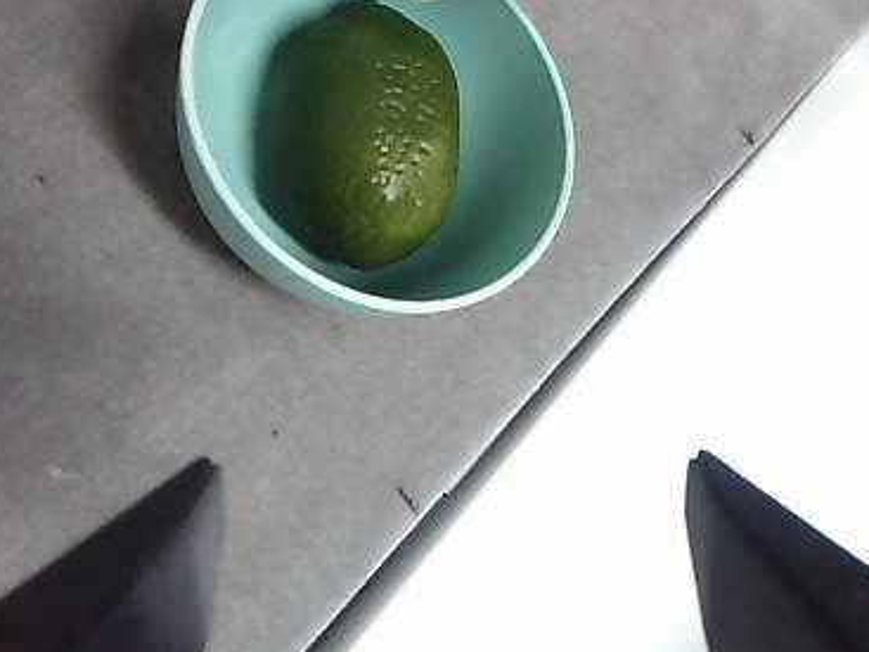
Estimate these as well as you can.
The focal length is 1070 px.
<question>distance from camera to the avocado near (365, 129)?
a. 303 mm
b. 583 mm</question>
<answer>a</answer>
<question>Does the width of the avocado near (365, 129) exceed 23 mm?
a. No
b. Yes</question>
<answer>b</answer>
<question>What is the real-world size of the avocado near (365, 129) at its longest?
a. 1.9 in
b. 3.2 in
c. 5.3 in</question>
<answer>b</answer>
